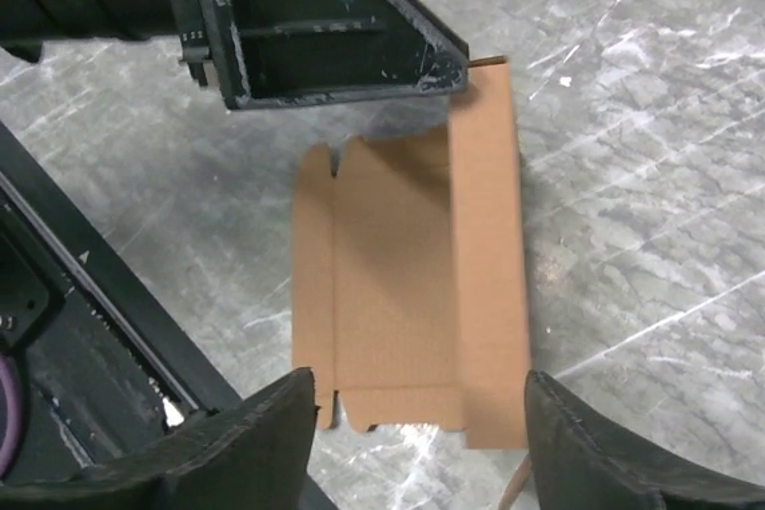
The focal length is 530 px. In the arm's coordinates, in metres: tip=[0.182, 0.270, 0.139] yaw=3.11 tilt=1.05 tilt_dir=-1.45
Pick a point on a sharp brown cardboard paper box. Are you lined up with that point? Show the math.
Sharp brown cardboard paper box: pixel (410, 310)
Spot straight below the gripper: (451, 386)
Error right in the image ≈ -0.042 m
Error up in the image ≈ 0.044 m
Image right, in the arm's axes = (cos(yaw), sin(yaw)) = (cos(3.11), sin(3.11)) = (-1.000, 0.032)
Image up, in the arm's axes = (-sin(yaw), cos(yaw)) = (-0.032, -1.000)
Move = error right × image right + error up × image up = -0.042 × (-1.000, 0.032) + 0.044 × (-0.032, -1.000) = (0.041, -0.045) m
New position = tip + move = (0.182, 0.270) + (0.041, -0.045) = (0.223, 0.225) m
Distance to move = √(0.041² + (-0.045)²) = 0.061 m
Lined up (within 0.02 m)? 0.061 ≥ 0.02, so no
